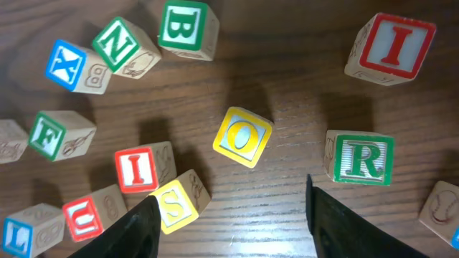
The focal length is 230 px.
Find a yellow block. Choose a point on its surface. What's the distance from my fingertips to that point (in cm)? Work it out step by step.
Where the fingertips would meet: pixel (226, 213), depth ≈ 9.5 cm
Yellow block: pixel (239, 119), depth ≈ 14.2 cm
Forward = object depth - fingertip depth = 14.2 - 9.5 = 4.7 cm
Right of the fingertips ≈ 0.8 cm
Down from the fingertips ≈ -4.0 cm
Distance = sqrt(forward^2 + right^2 + down^2) = sqrt(4.7^2 + 0.8^2 + (-4.0)^2) = 6.2 cm
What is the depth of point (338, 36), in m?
0.15
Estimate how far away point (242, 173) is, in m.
0.18
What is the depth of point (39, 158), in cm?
21.8
